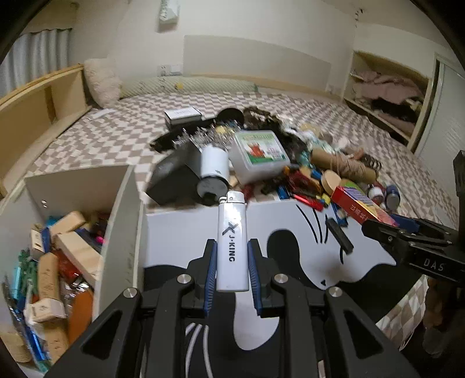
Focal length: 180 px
<question>In the image, does the white lighter appear up or down from the white container at 257,155?
(1) up
(2) down</question>
<answer>2</answer>
<question>Seen from the camera, does the white container at 257,155 have to move closer or farther to get over to the white lighter?
(1) closer
(2) farther</question>
<answer>1</answer>
<question>Is the white lighter over 40 millimeters across?
(1) No
(2) Yes</question>
<answer>1</answer>
